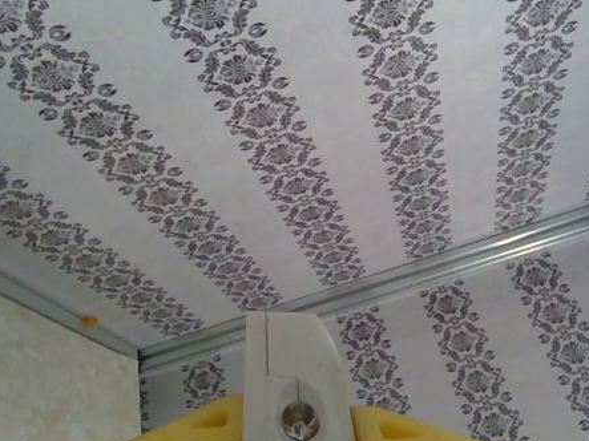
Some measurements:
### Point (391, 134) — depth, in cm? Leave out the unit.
56.1

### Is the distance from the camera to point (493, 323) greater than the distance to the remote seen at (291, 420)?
yes

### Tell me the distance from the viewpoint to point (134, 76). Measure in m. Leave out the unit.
0.436

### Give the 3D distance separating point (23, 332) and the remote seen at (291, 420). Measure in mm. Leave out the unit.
602

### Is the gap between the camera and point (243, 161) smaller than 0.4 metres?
no

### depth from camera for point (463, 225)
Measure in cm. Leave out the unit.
74.3

